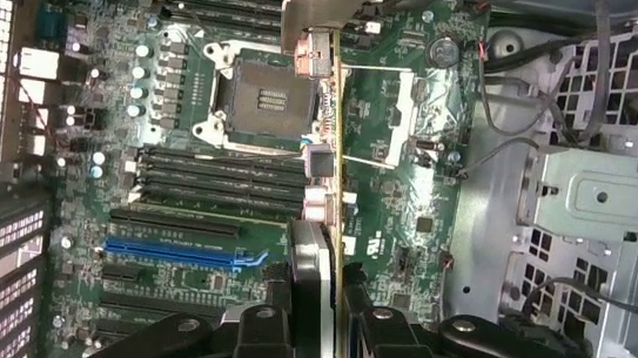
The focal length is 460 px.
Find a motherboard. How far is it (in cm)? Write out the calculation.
Pixel: (182, 121)
Edge pixels: (53, 153), (455, 205)
Size in pixels = sqrt((455 - 53)^2 + (205 - 153)^2) = 405 px
Actual size ≈ 28.8 cm
Depth = focal length * actual size / size in pixels = 460 * 28.8 / 405 = 32.7 cm
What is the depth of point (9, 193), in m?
0.299
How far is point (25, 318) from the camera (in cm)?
31.1
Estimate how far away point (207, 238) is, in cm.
33.0
